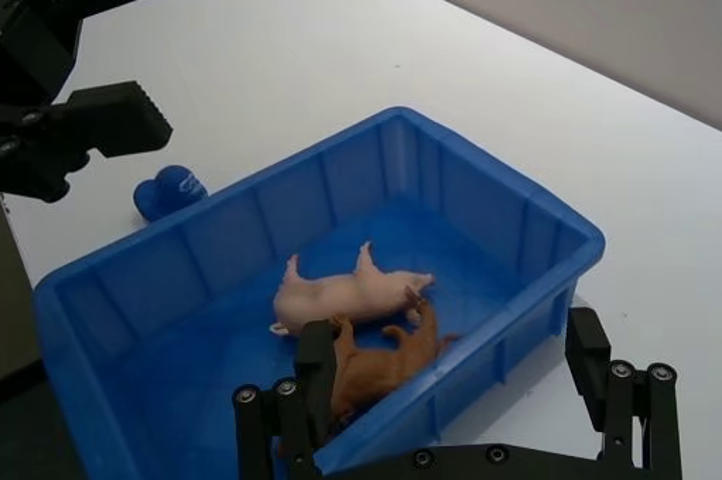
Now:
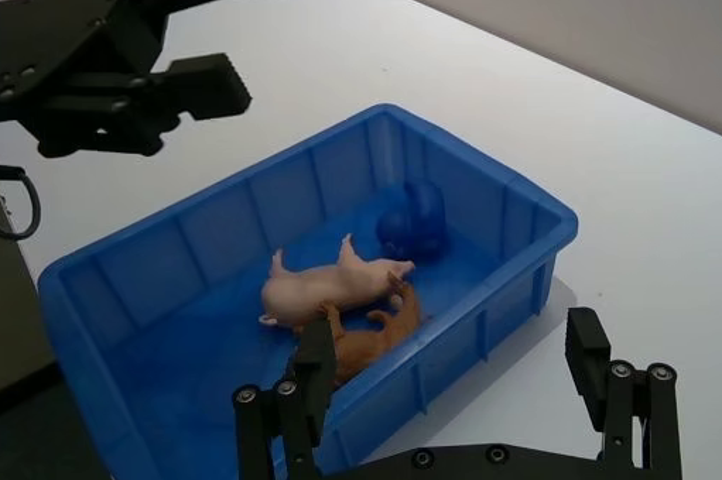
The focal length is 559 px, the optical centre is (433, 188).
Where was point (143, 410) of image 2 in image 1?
[142, 428]
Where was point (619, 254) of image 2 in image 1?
[642, 270]
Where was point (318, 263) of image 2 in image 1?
[333, 272]
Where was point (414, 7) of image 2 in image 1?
[428, 1]
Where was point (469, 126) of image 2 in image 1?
[485, 128]
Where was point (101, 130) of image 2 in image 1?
moved
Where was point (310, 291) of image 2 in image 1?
[323, 302]
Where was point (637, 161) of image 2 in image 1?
[661, 170]
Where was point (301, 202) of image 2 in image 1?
[310, 209]
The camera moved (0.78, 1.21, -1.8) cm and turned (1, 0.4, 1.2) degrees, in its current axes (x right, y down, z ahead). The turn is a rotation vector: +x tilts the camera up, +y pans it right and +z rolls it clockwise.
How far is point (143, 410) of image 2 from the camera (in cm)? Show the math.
Match in image 1: (142, 428)
Lens distortion: small
Corrected for the turn = (142, 428) rotated by (-1, -0.4, -1.2) degrees = (140, 447)
Shift in y = 447 - 410 = 37 px
Pixels from centre = 447 - 188 = 259 px
Depth = (focal length * move down - pixels from centre * move ahead) / shift = (559 * 1.21 - 259 * (-1.8)) / 37 = (676.39 - (-466.2)) / 37 = 1142.59 / 37 = 30.9 cm
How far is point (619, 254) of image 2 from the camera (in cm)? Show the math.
Match in image 1: (642, 270)
Lens distortion: small
Corrected for the turn = (642, 270) rotated by (-1, -0.4, -1.2) degrees = (640, 275)
Shift in x = 640 - 619 = 21 px
Pixels from centre = 640 - 433 = 207 px
Depth = (focal length * move right - pixels from centre * move ahead) / shift = (559 * 0.78 - 207 * (-1.8)) / 21 = (436.02 - (-372.6)) / 21 = 808.62 / 21 = 38.5 cm
